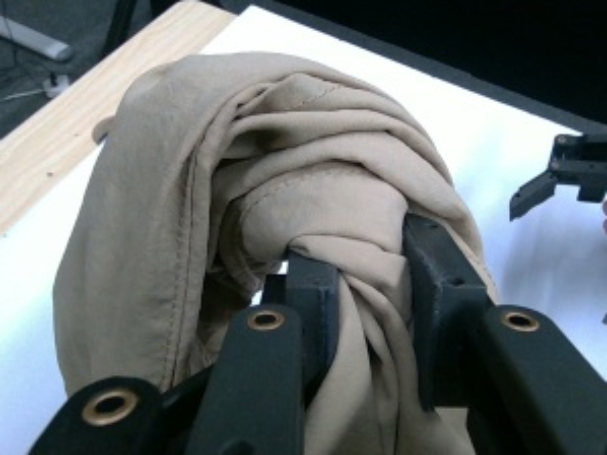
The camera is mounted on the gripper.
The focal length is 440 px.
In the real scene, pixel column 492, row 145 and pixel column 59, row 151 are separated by 444mm, point to point.
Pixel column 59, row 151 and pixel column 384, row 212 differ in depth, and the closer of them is pixel column 384, row 212.
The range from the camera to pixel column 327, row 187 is 95mm.
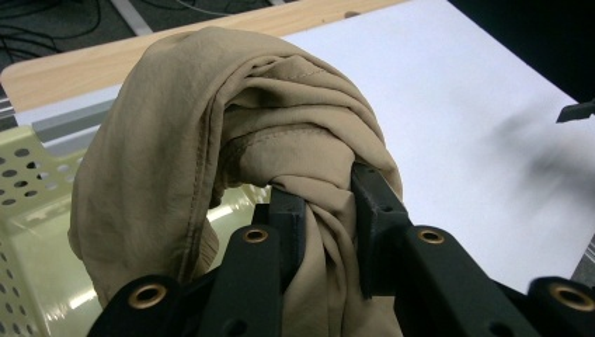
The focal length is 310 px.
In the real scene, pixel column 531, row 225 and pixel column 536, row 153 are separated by 145mm, point to point.
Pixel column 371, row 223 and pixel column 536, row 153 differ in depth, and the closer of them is pixel column 371, row 223.
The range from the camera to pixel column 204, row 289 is 67mm.
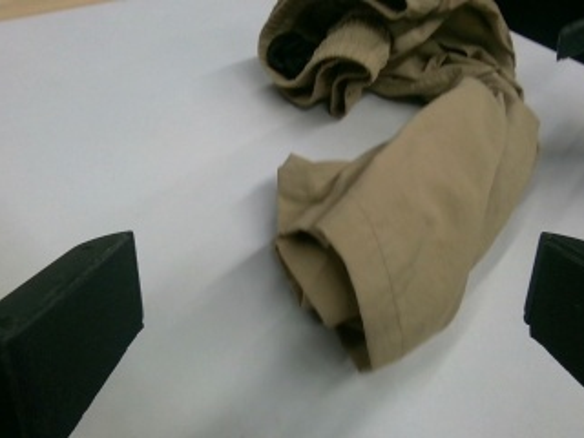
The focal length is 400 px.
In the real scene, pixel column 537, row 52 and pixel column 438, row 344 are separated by 451mm, point to point.
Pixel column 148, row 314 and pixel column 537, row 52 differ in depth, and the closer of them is pixel column 148, row 314.
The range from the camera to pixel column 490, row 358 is 221mm.
